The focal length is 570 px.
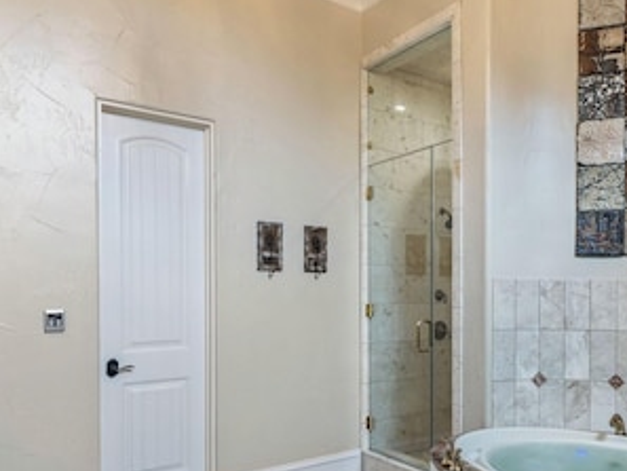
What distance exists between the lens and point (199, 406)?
3461 mm

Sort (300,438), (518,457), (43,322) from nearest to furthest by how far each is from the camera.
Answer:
1. (518,457)
2. (43,322)
3. (300,438)

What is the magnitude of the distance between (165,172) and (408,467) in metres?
2.32

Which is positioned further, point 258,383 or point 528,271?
point 258,383

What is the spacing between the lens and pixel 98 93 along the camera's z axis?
3.28 m

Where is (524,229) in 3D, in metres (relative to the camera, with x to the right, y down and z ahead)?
(1.19, -0.03, 3.08)

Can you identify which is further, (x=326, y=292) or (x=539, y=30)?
(x=326, y=292)

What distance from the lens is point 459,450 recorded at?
2.46m

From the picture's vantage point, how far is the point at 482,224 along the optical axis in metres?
3.17

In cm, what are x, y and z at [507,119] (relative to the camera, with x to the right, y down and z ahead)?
(111, -65, 317)

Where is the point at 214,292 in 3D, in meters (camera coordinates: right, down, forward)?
(-0.56, 0.35, 3.50)

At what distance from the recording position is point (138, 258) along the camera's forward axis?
3.38 meters

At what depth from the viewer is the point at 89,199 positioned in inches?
126

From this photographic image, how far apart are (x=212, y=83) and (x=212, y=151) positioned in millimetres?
392

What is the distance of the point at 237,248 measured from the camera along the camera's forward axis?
11.7ft

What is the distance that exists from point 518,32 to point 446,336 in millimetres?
1826

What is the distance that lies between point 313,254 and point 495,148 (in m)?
1.36

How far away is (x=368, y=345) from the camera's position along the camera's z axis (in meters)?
3.95

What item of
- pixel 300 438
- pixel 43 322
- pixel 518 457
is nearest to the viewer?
pixel 518 457

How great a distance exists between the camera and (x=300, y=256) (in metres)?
3.79

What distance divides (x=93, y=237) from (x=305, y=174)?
1.33 m

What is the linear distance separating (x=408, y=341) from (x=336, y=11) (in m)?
2.31

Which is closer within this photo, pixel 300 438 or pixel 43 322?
pixel 43 322
